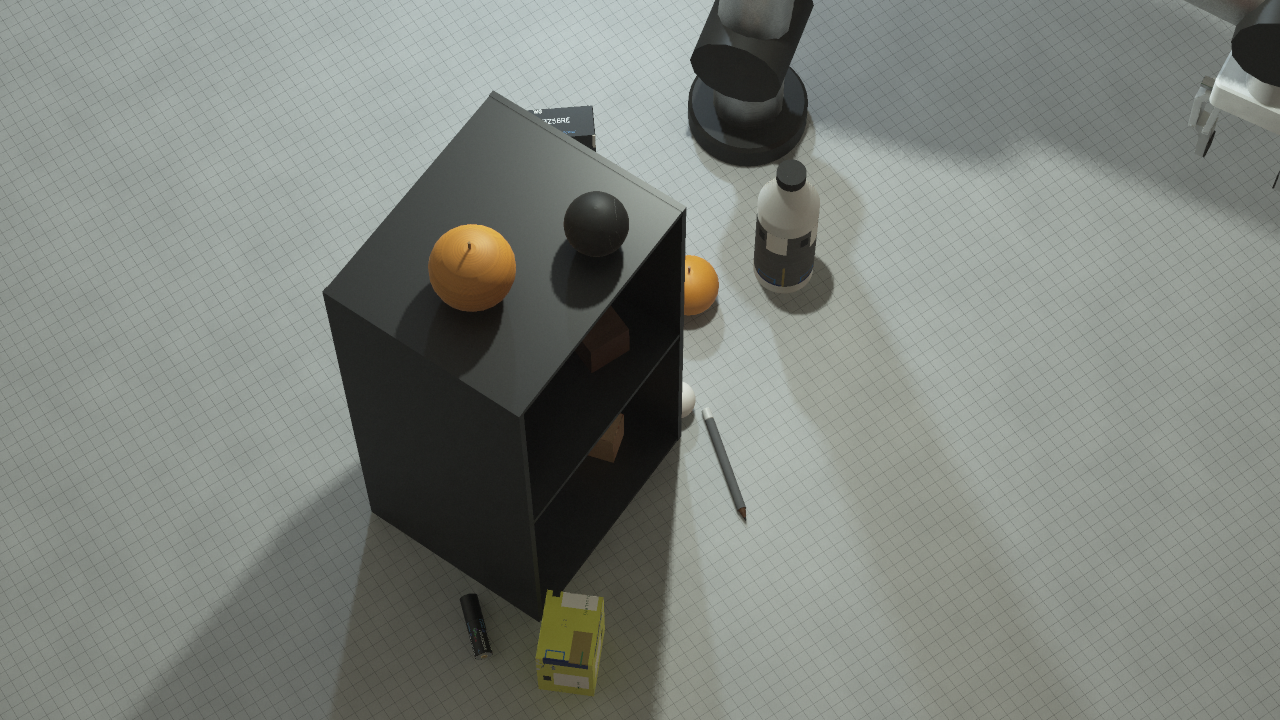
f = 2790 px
Prompt: So is the spot at pixel <1110, 564> further from the camera than 1.6 m, would you say?
Response: Yes

Prompt: Compare the ball at <596, 224> with the battery at <476, 626>: which one is closer to the camera?
Response: The ball

Prompt: For this image, determine the depth of the pen at <724, 462>. [metres]
Response: 2.85 m

